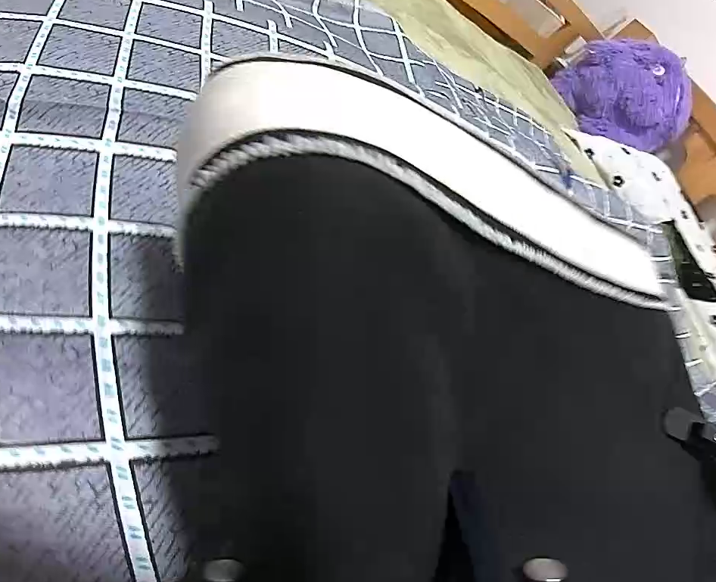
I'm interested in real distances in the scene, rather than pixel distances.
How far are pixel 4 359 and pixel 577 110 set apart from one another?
1.35 meters

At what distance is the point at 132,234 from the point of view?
0.14 metres

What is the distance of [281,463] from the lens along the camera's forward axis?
0.274ft

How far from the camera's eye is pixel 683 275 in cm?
72.5

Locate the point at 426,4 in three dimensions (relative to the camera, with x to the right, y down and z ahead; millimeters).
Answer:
(121, -562, 776)

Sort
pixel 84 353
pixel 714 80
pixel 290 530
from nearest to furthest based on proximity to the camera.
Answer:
1. pixel 290 530
2. pixel 84 353
3. pixel 714 80

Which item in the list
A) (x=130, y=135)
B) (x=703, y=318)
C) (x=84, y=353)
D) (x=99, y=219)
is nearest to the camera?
(x=84, y=353)

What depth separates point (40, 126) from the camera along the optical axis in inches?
5.45

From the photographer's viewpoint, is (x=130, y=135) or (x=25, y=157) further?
(x=130, y=135)

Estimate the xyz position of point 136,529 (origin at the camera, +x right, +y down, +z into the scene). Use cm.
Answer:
(-5.5, 5.6, 9.4)

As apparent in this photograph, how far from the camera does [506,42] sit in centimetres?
111.0

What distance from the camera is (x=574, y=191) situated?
0.46 metres

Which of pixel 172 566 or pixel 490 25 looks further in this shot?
pixel 490 25

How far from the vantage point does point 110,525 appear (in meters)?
0.09

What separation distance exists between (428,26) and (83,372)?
0.75 metres

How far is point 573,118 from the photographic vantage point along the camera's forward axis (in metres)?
1.10

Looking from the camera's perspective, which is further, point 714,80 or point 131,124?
point 714,80

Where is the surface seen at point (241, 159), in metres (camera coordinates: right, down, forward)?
(-0.029, -0.033, 0.110)

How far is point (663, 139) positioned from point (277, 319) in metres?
1.32

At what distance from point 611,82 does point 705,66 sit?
35.6cm

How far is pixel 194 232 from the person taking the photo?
111 millimetres

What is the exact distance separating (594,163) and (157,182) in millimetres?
969

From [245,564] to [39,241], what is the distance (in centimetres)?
11.2
